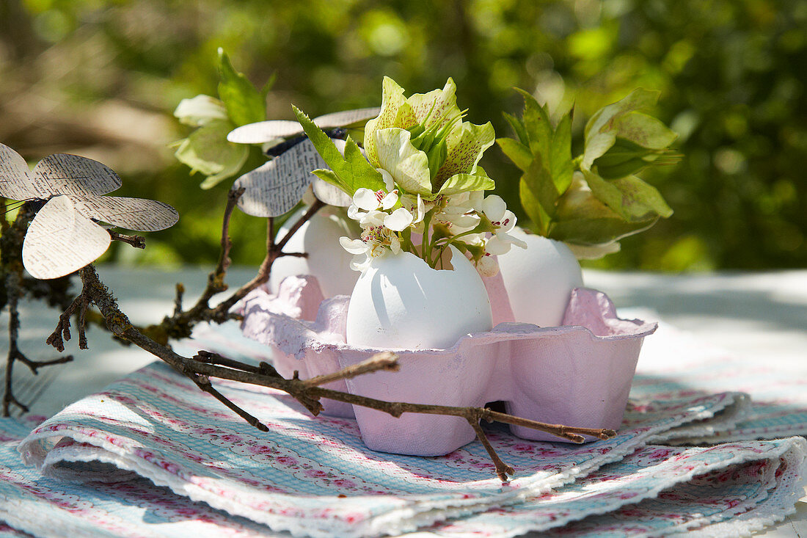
From where the picture was taken, the egg carton cup is about 13.9 inches away.
From where the picture was taken, the white egg at (417,304) is about 13.6 inches away.
From where the picture was taken, the bare twig at (301,386) is about 12.6 inches away.
From where the picture was taken, the paper butterfly cutout at (291,163) is about 15.5 inches away.
